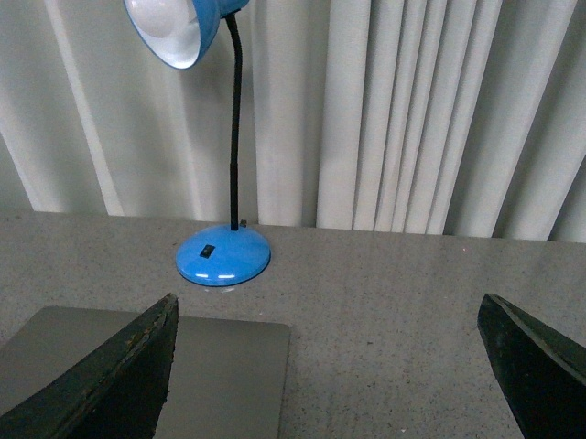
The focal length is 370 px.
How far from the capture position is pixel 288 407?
0.348 metres

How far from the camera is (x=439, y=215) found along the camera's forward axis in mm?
600

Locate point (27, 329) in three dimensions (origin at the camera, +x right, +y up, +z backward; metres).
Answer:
(-0.308, -0.122, -0.417)

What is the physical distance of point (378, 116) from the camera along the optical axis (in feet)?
1.685

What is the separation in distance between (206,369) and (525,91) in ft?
1.728

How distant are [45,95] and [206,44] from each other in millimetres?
382

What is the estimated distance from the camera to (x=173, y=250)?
0.571 m

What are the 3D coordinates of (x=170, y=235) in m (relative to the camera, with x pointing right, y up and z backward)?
(-0.205, -0.019, -0.608)

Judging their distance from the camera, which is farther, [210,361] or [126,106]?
[126,106]

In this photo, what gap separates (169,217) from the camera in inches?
26.90

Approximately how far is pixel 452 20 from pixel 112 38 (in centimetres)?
45.9

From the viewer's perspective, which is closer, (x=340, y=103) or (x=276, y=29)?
(x=276, y=29)

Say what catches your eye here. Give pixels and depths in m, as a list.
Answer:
- laptop (229, 365): 0.378 m

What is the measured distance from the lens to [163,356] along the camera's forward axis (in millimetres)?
87

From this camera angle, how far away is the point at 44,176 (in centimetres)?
64.1

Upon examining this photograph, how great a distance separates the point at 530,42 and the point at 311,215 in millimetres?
398

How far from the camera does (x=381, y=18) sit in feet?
1.470

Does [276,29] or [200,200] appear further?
[200,200]
